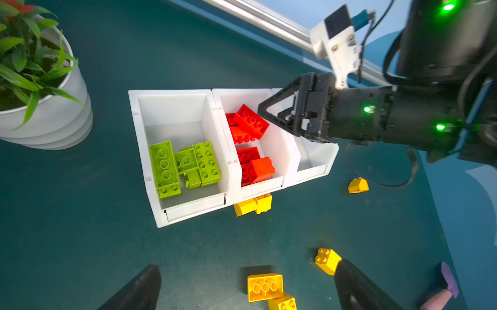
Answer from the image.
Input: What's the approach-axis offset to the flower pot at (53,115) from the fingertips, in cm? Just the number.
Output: 13.3
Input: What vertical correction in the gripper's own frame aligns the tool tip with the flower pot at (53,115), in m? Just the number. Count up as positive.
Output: 0.053
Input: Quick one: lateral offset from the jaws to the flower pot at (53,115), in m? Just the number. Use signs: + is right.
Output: -0.203
